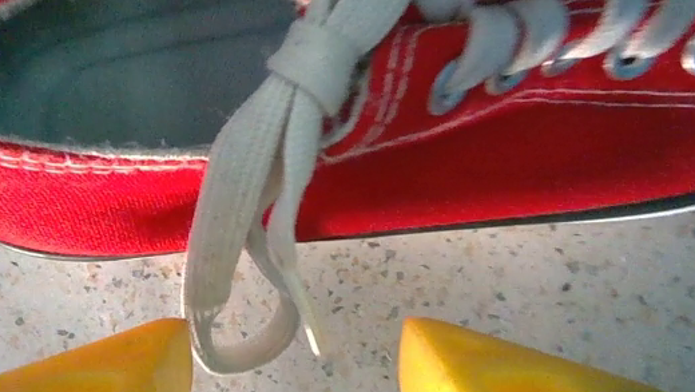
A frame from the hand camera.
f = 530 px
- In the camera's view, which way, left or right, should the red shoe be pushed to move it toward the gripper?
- left
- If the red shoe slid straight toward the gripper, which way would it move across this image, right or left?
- left
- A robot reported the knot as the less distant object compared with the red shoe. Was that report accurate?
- yes
